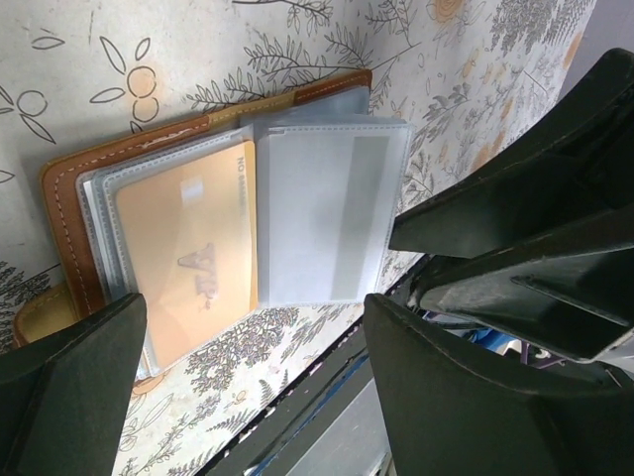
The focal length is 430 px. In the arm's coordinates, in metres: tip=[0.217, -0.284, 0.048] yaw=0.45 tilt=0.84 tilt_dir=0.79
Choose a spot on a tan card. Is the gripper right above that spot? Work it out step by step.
Tan card: pixel (185, 210)
Where the gripper would land: (207, 263)
Offset right in the picture ≈ -0.006 m
Offset up in the picture ≈ 0.026 m
Picture right, in the arm's axes = (cos(yaw), sin(yaw)) = (cos(0.45), sin(0.45)) = (0.900, 0.435)
Picture up, in the arm's axes = (-sin(yaw), cos(yaw)) = (-0.435, 0.900)
Move = offset right × picture right + offset up × picture up = -0.006 × (0.900, 0.435) + 0.026 × (-0.435, 0.900) = (-0.017, 0.021) m
Target = tip + move = (0.217, -0.284) + (-0.017, 0.021) = (0.200, -0.263) m
Distance to move = √((-0.017)² + 0.021²) = 0.027 m
Lined up (within 0.02 m)? 0.027 ≥ 0.02, so no
